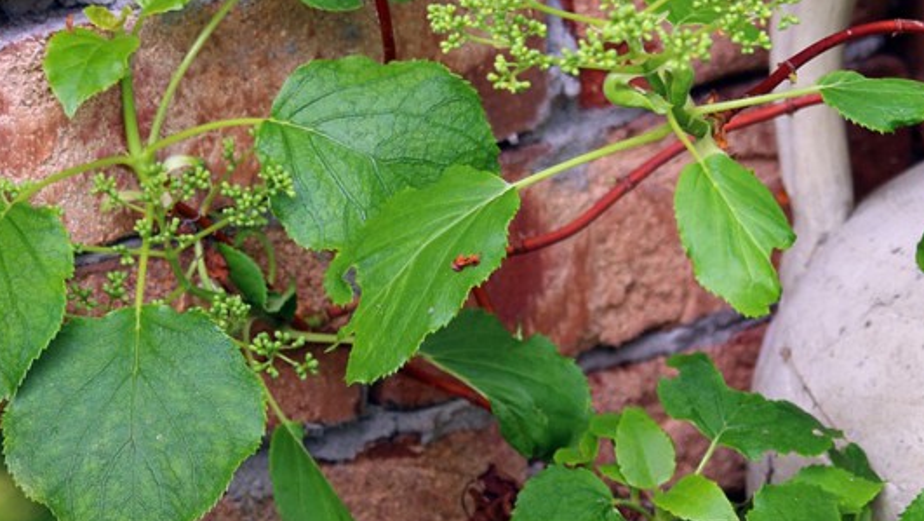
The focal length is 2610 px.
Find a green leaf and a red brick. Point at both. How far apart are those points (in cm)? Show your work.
Green leaf: pixel (133, 424), depth ≈ 82.1 cm
Red brick: pixel (206, 93), depth ≈ 92.7 cm
Offset across the image ≈ 10.5 cm
Depth offset = 92.7 - 82.1 = 10.6 cm
Distance = √(offset across the image² + depth offset²) = √(10.5² + 10.6²) = 14.9 cm
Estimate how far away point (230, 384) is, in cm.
83.6
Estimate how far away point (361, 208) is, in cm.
86.3
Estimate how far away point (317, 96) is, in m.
0.875
